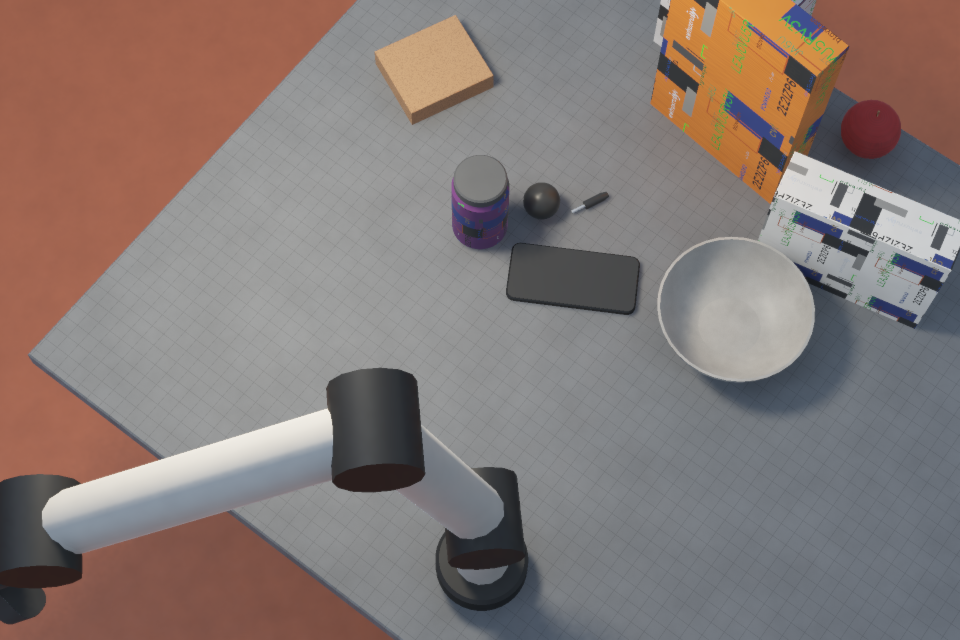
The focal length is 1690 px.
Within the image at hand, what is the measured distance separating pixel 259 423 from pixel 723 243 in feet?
1.81

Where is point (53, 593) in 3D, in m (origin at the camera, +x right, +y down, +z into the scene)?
(-0.659, 0.423, 2.620)

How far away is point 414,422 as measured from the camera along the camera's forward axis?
4.448 feet

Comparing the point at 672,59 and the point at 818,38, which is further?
the point at 672,59

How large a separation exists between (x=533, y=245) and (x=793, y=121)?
0.33 m

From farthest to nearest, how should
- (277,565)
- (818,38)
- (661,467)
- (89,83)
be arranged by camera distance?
(89,83)
(277,565)
(661,467)
(818,38)

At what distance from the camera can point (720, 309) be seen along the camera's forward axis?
191.5 centimetres

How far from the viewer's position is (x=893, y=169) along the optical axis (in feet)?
6.53

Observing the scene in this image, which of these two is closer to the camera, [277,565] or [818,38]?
[818,38]

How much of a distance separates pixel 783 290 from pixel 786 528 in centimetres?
27.0

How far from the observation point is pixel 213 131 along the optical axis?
293.7 centimetres

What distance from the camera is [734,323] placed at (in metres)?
1.91

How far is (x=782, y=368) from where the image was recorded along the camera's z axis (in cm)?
183.2

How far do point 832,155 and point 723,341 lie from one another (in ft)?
0.91

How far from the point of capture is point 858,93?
2.97 metres

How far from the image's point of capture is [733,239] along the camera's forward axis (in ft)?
6.21

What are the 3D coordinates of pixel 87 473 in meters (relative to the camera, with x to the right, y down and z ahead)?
(-0.624, 0.244, 2.695)
